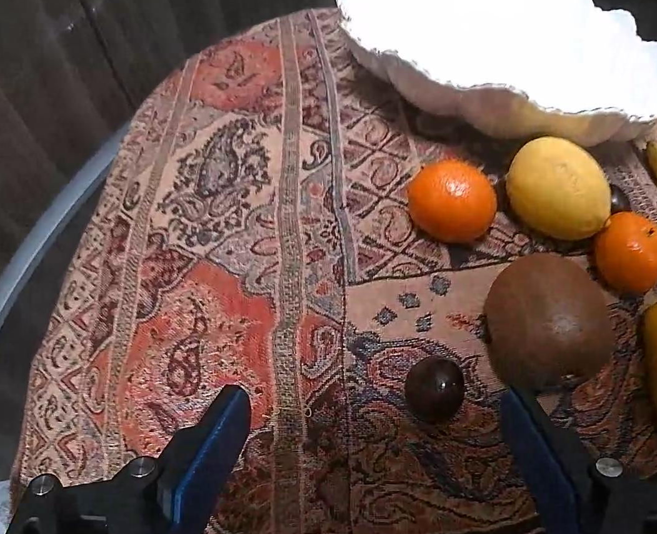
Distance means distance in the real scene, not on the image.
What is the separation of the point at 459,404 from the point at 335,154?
17.8cm

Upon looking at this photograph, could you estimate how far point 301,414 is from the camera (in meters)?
0.17

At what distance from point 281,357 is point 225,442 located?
0.10 metres

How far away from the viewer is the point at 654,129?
0.771ft

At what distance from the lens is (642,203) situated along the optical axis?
0.20m

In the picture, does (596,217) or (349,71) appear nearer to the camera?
(596,217)

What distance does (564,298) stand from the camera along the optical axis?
13.4 cm

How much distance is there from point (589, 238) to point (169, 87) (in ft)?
1.28

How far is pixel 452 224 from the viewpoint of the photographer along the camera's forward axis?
182 mm

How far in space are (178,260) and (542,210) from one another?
8.16 inches

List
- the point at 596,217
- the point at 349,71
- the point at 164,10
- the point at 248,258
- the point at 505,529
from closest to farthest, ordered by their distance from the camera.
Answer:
the point at 505,529
the point at 596,217
the point at 248,258
the point at 349,71
the point at 164,10

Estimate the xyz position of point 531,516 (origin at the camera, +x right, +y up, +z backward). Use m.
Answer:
(0.086, -0.109, -0.124)

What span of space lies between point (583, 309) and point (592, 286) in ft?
0.06

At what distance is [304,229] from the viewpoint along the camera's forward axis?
0.722 feet

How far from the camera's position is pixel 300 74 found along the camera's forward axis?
1.024ft

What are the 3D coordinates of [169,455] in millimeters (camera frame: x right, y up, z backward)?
(-37, -41, -74)

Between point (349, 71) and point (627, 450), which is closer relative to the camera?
point (627, 450)

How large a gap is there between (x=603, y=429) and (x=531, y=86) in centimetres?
26.8

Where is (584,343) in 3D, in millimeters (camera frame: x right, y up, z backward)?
(100, -29, -125)

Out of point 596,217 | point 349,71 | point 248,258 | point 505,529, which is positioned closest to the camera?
point 505,529

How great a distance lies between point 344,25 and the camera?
0.22m

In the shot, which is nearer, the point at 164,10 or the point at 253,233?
the point at 253,233

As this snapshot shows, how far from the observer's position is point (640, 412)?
0.447ft
